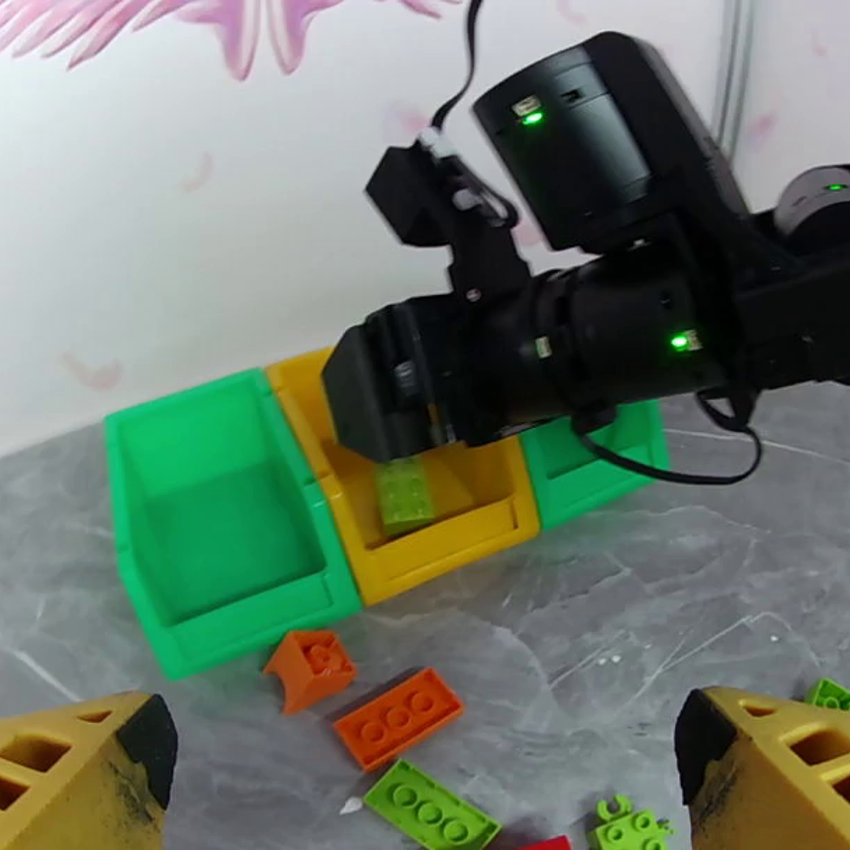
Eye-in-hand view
### Determine which of the green bin at (229,552) and the orange brick at (404,715) is farther from the gripper's fingertips and name it.
the green bin

### How far should the yellow bin at (474,523) move left/right, up/down and forward/back, in the camera's frame, to reach where the orange brick at (404,715) is? [inches]
left by 1.6 in / down by 3.9 in / back by 2.2 in

